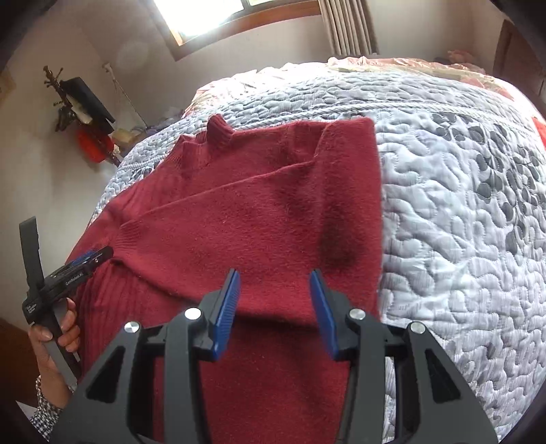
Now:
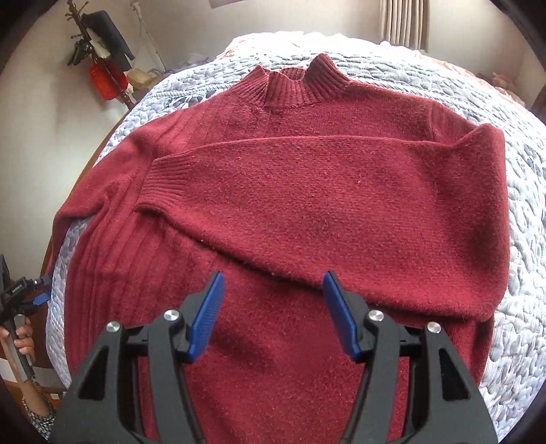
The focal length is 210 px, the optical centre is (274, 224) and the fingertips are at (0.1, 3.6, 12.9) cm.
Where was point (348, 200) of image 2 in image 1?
[215, 238]
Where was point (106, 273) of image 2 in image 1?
[96, 307]
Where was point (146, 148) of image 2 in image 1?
[116, 216]
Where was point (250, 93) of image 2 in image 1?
[174, 163]
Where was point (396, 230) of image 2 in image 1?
[244, 254]
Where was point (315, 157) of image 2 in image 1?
[201, 209]
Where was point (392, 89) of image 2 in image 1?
[272, 124]
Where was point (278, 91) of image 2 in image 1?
[189, 157]
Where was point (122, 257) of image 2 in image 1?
[104, 294]
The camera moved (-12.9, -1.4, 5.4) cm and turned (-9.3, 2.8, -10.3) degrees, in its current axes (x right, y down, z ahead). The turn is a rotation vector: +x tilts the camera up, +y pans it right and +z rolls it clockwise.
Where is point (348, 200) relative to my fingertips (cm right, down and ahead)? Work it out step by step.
Match in image 1: (215, 238)
Lens distortion: small
Corrected for the turn = (215, 238) rotated by (9.3, -2.8, 10.3) degrees = (205, 192)
Parallax in x = 205 − 348 = -143 px
Pixels from centre = 205 − 274 = -69 px
Depth = (focal length × move right − pixels from centre × move ahead) ÷ parallax = (210 × (-12.9) − (-69) × 5.4) ÷ (-143) = (-2709 − (-372.6)) ÷ (-143) = -2336.4 ÷ (-143) = 16.3 cm
Right of the camera ≈ 6.1 cm
Down from the camera ≈ -2.0 cm
Offset = (right, down, depth) − fingertips = (6.1, -2.0, 16.3) − (0.1, 3.6, 12.9) = (6.0, -5.6, 3.4) cm
Between the fingers? no
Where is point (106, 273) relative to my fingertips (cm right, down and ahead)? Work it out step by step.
Match in image 1: (96, 307)
Lens distortion: too large to triangulate
Estimated depth ≈ 17.2 cm
Right of the camera ≈ -18.6 cm
Down from the camera ≈ 5.4 cm
Offset = (right, down, depth) − fingertips = (-18.6, 5.4, 17.2) − (0.1, 3.6, 12.9) = (-18.7, 1.8, 4.3) cm
Between the fingers? no
